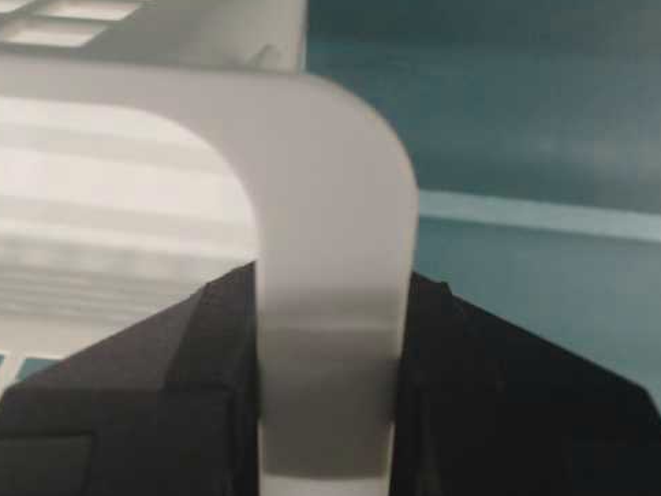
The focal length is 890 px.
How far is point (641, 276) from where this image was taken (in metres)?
0.404

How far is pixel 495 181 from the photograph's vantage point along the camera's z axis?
0.385 meters

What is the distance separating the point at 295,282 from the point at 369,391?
0.019 m

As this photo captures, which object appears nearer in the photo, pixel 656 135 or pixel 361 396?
pixel 361 396

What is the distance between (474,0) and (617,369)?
0.625ft

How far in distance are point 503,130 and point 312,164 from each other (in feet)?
0.923

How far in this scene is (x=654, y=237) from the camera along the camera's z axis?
394mm

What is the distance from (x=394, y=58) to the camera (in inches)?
14.22

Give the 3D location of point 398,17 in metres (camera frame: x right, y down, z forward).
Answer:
(0.027, -0.091, 0.354)

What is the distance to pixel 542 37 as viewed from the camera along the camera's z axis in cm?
35.6

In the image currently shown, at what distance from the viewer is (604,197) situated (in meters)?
0.387

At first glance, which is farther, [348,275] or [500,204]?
[500,204]

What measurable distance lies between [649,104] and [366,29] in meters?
0.120

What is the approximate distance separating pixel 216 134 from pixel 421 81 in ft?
0.888

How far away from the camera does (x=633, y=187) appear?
384 mm

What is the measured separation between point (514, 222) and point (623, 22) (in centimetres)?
9.3

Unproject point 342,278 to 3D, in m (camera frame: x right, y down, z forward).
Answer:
(0.001, 0.004, 0.113)

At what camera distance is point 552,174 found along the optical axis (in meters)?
0.382

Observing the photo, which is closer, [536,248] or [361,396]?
[361,396]

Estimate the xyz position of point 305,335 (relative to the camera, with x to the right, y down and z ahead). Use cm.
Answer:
(-0.3, 1.2, 11.7)

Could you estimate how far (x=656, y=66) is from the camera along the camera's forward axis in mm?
360
